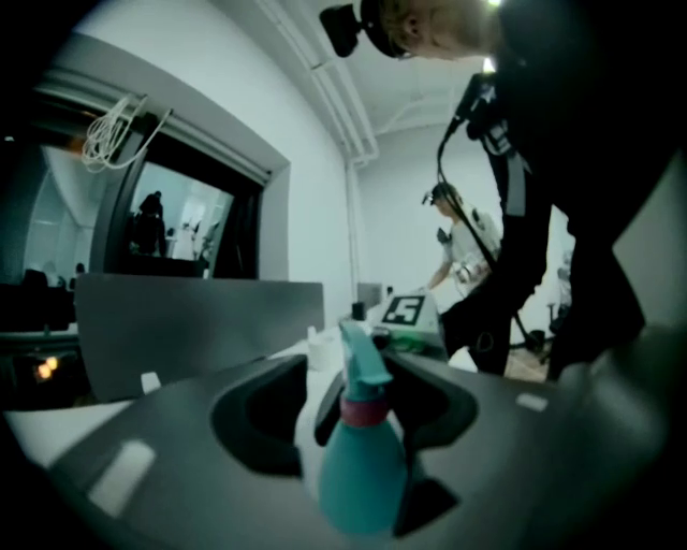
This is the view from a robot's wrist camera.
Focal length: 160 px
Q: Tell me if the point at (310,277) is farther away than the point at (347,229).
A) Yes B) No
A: B
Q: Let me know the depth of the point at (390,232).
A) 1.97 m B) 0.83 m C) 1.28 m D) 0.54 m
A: A
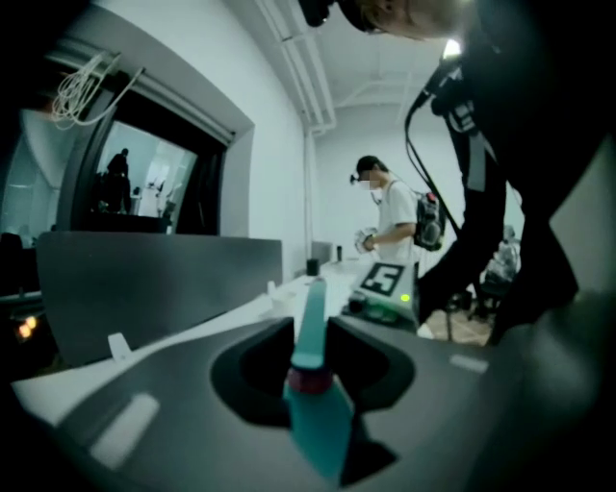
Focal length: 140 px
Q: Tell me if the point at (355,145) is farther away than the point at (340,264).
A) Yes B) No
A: A
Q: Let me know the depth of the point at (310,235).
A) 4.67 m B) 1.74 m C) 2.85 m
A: B
